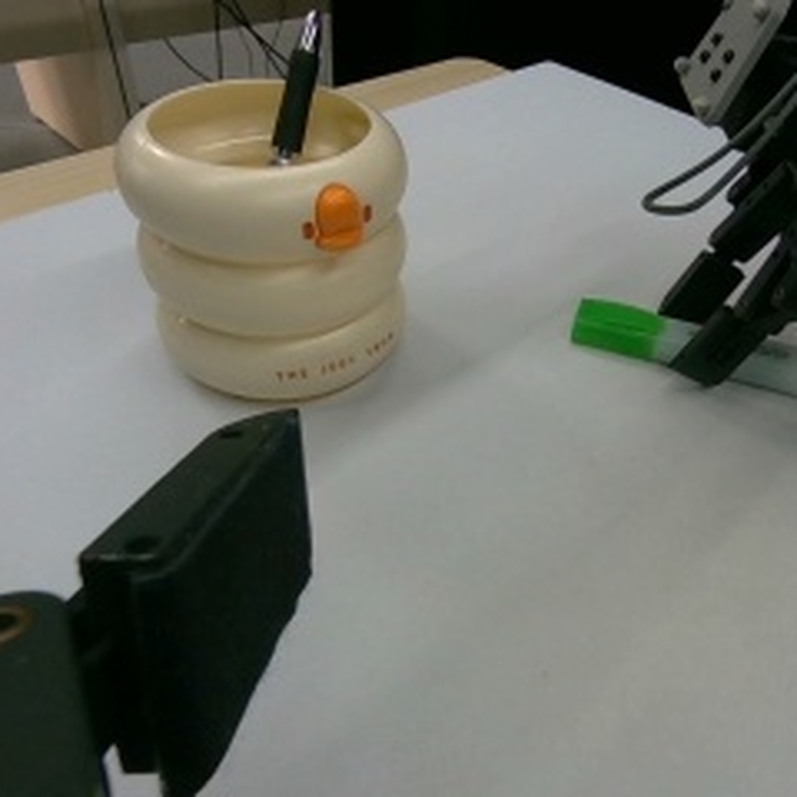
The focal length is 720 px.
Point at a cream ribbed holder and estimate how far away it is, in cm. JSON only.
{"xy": [270, 240], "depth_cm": 23.7}
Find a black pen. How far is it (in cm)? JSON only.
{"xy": [290, 137], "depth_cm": 27.6}
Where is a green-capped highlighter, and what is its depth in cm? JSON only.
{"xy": [616, 327], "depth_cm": 33.2}
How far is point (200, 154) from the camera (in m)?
0.284
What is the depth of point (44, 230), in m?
0.369
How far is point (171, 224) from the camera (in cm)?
23.7
